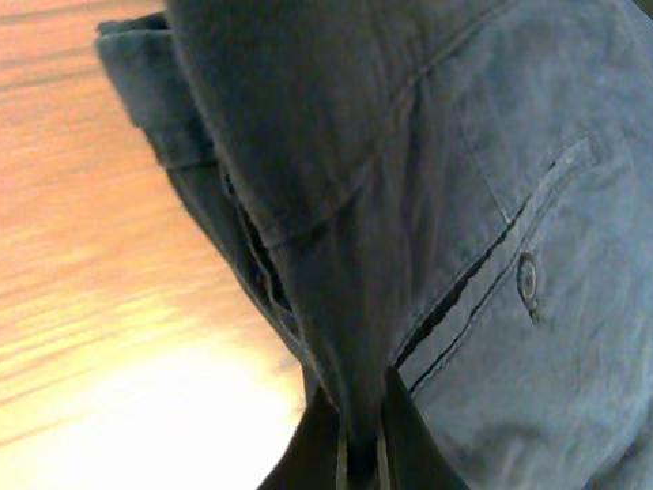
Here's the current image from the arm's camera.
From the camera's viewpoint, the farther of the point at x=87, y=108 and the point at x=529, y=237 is the point at x=529, y=237.
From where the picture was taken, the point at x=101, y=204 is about twenty centimetres away.
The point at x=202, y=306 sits twenty-one centimetres from the camera.
